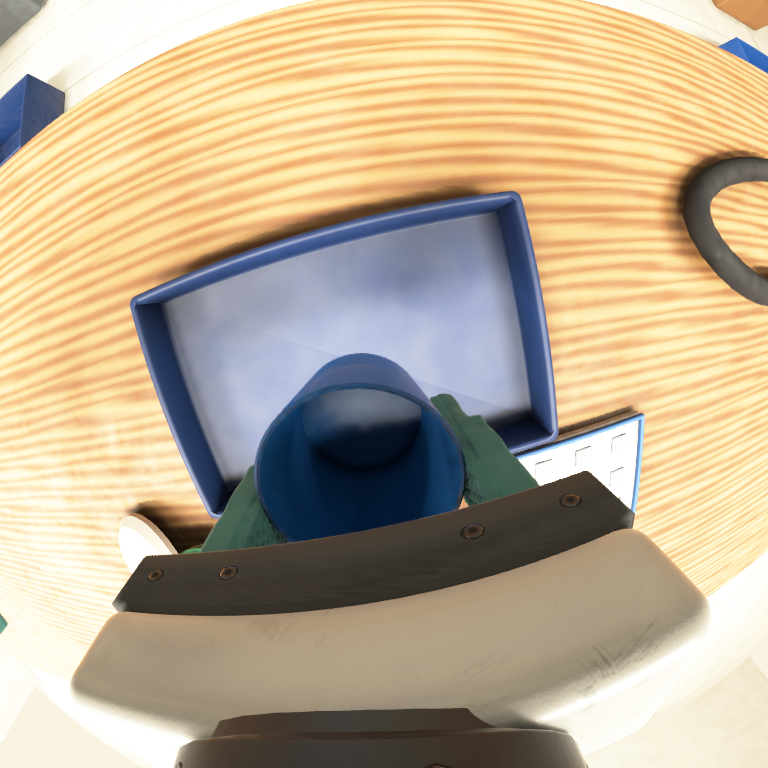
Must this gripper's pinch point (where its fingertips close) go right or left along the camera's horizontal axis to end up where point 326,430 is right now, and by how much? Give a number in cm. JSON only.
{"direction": "left", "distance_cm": 2.0}

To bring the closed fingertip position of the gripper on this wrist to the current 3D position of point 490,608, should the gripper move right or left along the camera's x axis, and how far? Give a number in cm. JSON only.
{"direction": "right", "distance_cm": 2.3}

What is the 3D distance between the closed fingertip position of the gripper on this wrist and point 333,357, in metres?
0.152

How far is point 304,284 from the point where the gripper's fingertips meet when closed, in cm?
17.5

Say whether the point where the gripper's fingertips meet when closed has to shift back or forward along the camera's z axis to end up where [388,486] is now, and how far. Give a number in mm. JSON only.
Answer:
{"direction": "back", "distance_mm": 21}

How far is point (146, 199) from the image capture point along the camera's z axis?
0.278 metres

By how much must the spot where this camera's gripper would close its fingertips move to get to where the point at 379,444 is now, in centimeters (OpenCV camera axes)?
(0.6, 0.4, -0.7)

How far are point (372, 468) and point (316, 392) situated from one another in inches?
3.45

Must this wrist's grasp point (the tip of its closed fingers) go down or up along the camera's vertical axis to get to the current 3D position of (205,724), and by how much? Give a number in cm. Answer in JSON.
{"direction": "down", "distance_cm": 2.2}

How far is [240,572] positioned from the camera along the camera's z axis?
0.065 metres

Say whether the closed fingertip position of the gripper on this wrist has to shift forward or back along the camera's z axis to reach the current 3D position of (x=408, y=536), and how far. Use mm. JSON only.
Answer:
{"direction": "back", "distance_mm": 116}

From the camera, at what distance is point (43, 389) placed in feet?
1.047

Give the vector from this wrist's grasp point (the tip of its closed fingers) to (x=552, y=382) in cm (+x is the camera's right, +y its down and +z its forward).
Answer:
(15.2, -2.7, 10.8)

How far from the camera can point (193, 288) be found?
29.6 centimetres

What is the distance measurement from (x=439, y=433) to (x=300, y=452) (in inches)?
2.49

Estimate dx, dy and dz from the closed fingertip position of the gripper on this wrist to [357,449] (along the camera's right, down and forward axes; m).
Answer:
(-0.005, 0.007, -0.007)

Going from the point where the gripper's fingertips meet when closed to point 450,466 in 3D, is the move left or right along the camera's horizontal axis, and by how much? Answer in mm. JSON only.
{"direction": "right", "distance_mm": 31}

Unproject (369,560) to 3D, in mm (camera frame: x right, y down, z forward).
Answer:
(-3, 33, 63)

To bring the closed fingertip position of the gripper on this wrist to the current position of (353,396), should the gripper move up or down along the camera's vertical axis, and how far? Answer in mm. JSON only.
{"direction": "up", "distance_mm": 20}

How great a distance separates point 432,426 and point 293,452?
0.059m
